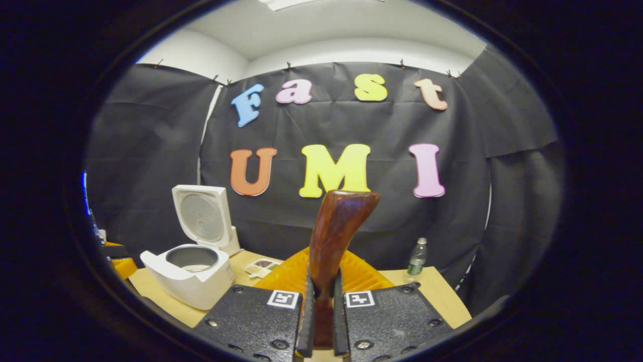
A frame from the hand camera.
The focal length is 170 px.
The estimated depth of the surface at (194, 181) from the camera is 84.3 cm.
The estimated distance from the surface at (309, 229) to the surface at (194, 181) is 85.4 cm.
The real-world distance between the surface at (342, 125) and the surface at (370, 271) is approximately 87.4 cm.
